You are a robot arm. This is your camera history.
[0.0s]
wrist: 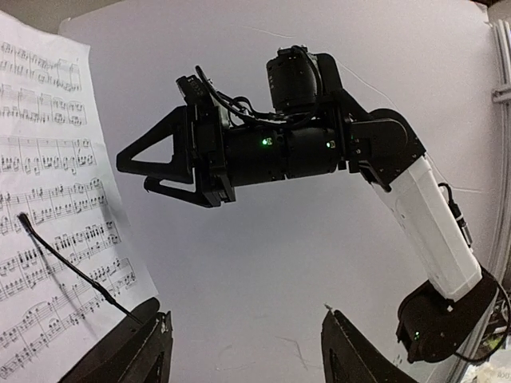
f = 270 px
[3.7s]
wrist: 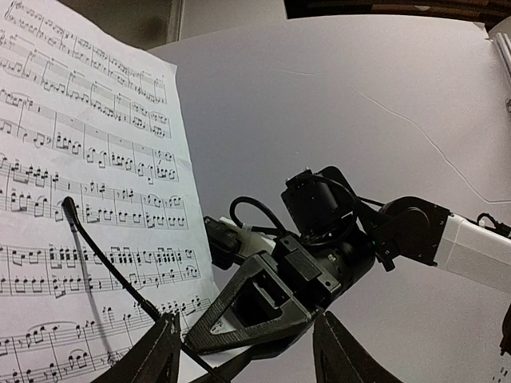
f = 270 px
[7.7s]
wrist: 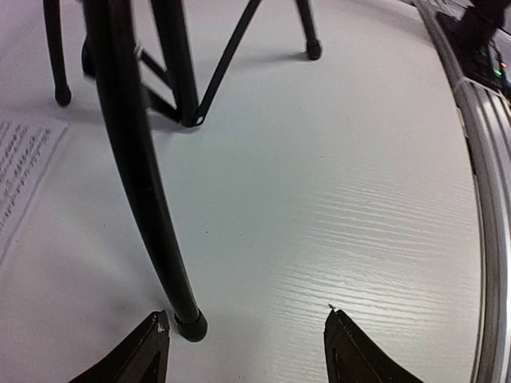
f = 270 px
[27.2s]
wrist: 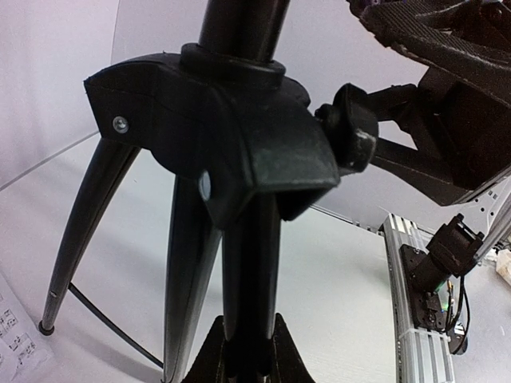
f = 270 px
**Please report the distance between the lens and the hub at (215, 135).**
It's roughly 5.1 centimeters from the lens.

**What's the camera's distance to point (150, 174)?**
50.9 centimeters or so.

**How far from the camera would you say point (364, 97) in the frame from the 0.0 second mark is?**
It's 42.8 centimeters away.

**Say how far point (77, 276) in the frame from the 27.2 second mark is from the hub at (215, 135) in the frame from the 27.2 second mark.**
Straight line: 34.9 centimeters.

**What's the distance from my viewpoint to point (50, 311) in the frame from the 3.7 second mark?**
Point (50, 311) in the frame from the 3.7 second mark sits about 9.1 centimeters away.

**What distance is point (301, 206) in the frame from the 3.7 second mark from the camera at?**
It's about 26.0 centimeters away.

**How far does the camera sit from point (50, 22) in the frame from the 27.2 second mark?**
It's 34.3 centimeters away.

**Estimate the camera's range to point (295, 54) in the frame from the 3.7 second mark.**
48.2 centimeters.

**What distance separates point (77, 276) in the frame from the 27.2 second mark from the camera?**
That's 29.5 centimeters.

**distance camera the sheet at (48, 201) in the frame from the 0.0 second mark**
Its depth is about 17.5 centimeters.

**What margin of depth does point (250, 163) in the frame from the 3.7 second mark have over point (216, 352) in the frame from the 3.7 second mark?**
Point (250, 163) in the frame from the 3.7 second mark is farther by 32.5 centimeters.

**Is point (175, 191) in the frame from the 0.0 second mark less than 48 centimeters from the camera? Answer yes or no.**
yes

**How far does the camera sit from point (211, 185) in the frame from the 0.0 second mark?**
Looks like 24.7 centimeters.

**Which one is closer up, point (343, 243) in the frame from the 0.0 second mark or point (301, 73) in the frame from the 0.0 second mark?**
Point (301, 73) in the frame from the 0.0 second mark.

